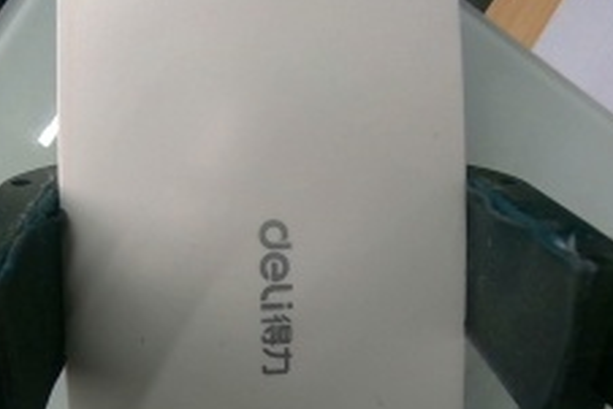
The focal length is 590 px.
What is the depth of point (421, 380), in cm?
9.7
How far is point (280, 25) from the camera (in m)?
0.093
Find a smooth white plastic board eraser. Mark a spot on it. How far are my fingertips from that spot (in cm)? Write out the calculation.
Where the fingertips would meet: at (254, 218), depth ≈ 10.8 cm
Smooth white plastic board eraser: at (261, 85), depth ≈ 9.4 cm
Ahead = object depth - fingertip depth = 9.4 - 10.8 = -1.4 cm
Right of the fingertips ≈ 0.1 cm
Down from the fingertips ≈ -2.1 cm
Total distance = √(ahead² + right² + down²) = √((-1.4)² + 0.1² + (-2.1)²) = 2.5 cm
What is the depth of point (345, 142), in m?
0.094
